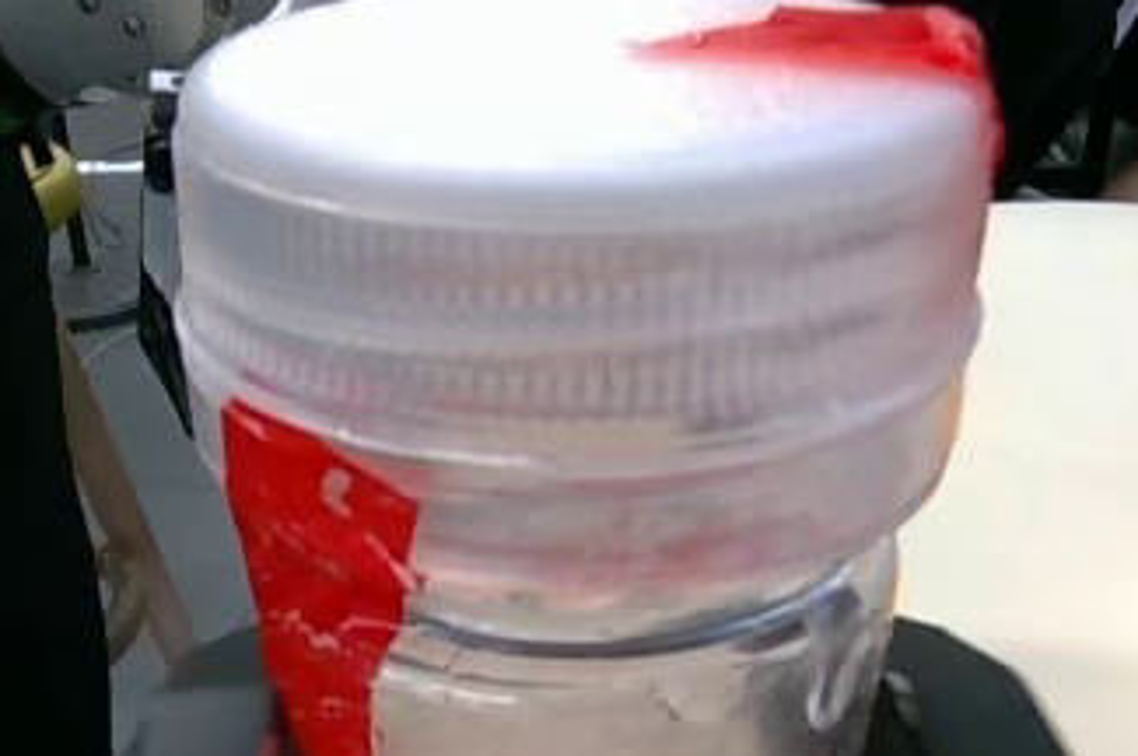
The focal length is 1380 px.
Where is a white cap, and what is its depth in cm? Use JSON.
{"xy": [632, 292], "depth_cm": 5.4}
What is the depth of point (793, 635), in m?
0.065
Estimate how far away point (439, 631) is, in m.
0.063
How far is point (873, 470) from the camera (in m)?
0.062
